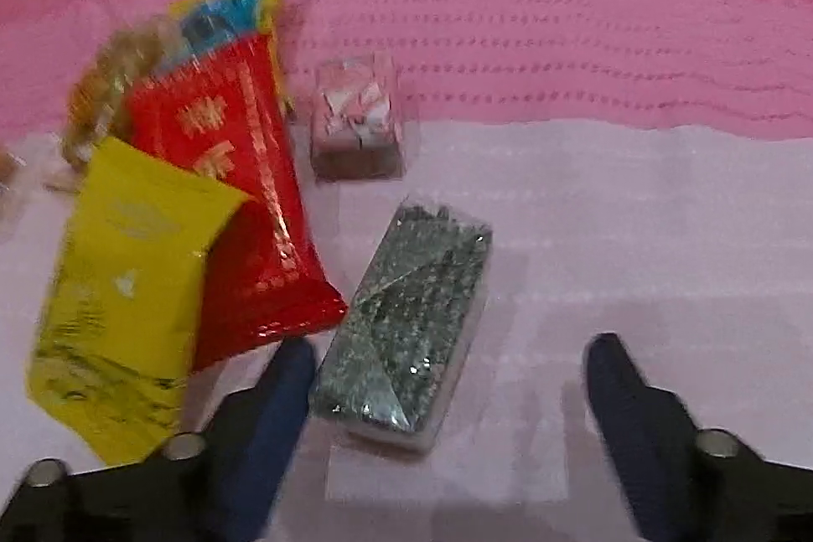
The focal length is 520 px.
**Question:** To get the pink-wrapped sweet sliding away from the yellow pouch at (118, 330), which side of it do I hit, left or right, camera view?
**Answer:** left

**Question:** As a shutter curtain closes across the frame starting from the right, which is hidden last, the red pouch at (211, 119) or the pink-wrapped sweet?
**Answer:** the red pouch

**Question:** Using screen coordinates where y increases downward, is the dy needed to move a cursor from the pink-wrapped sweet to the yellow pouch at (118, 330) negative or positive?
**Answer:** positive

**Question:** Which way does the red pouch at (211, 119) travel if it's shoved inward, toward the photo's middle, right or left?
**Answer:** right

